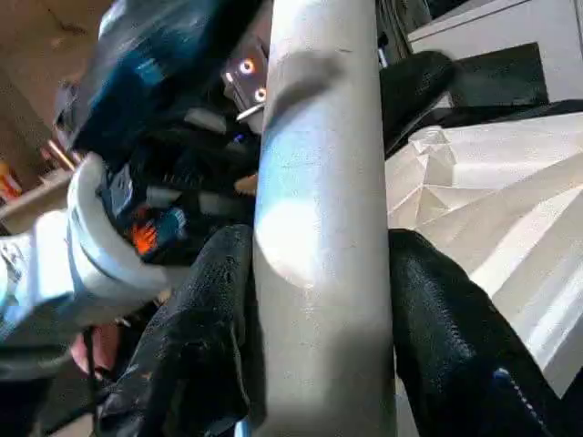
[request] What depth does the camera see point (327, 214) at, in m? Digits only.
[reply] 0.091
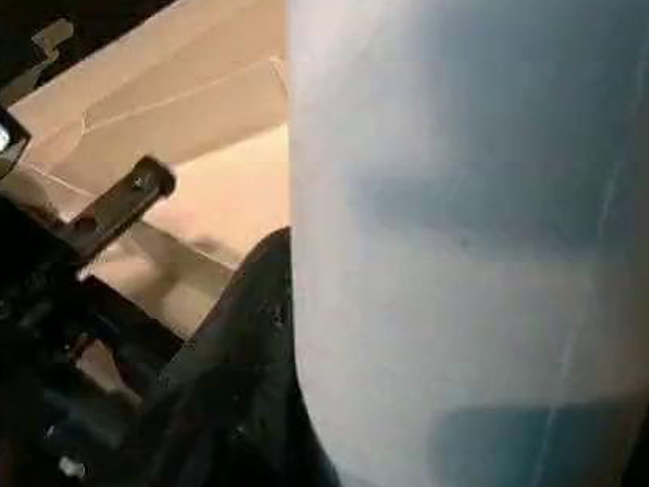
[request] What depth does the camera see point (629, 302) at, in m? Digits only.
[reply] 0.055
